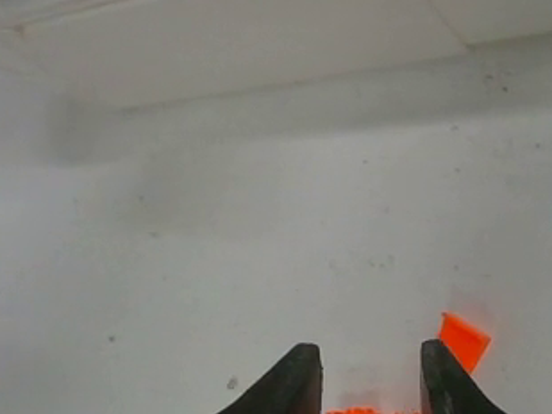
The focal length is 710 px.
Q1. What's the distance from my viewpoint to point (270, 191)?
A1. 28.4 centimetres

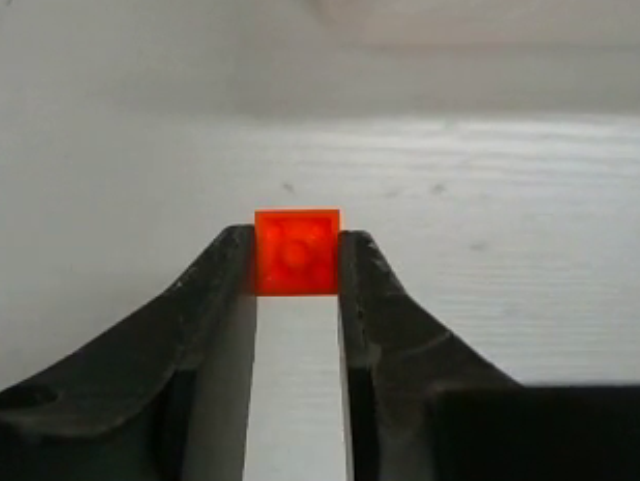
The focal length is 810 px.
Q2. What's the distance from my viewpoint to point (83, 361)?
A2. 8.9 centimetres

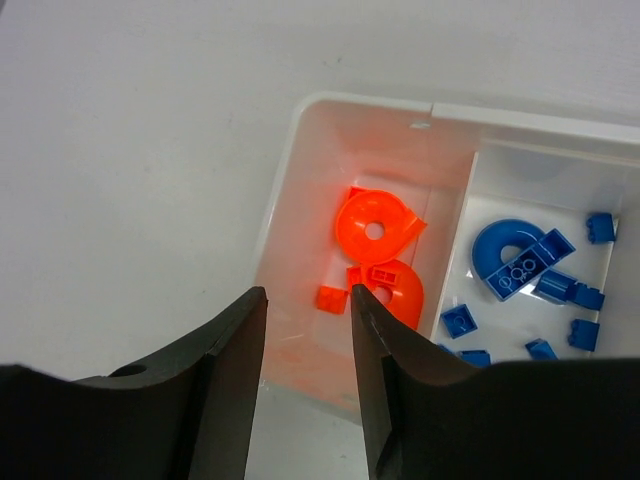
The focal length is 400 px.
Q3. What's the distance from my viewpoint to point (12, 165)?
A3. 36.8 centimetres

